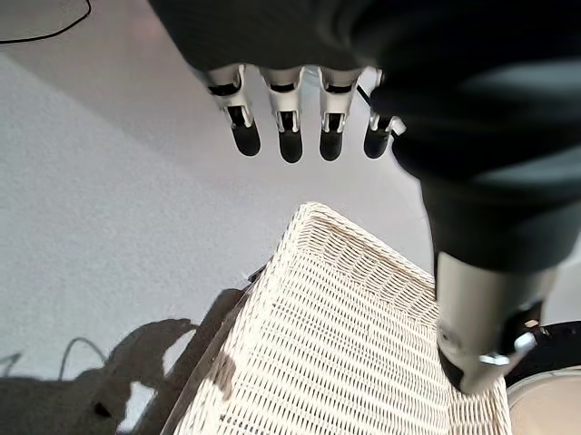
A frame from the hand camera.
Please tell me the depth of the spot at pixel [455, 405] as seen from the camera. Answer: roughly 40.2 centimeters
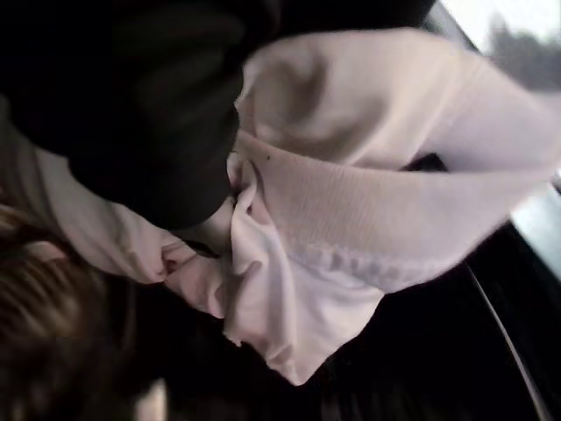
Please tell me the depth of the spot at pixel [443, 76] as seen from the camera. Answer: roughly 9.7 centimeters
